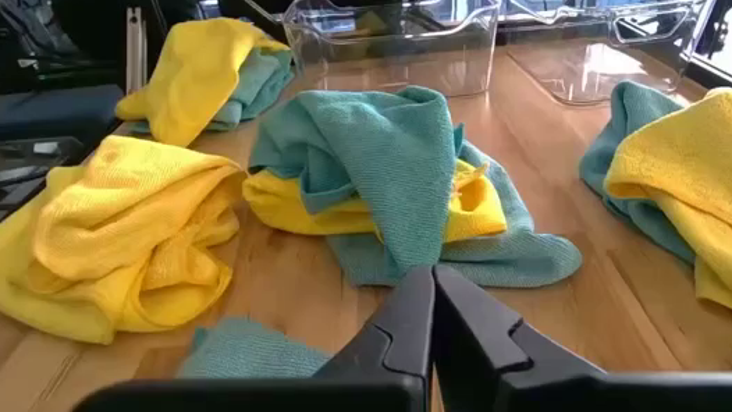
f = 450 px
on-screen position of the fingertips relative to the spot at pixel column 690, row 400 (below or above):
Above
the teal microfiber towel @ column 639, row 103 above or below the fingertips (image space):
Above
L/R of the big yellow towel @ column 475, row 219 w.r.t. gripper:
Right
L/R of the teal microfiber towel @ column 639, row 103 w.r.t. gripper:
Right
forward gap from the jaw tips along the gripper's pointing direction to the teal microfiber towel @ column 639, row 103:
29 centimetres
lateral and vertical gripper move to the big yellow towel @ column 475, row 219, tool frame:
4 centimetres right and 5 centimetres down
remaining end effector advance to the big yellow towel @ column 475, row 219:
16 centimetres
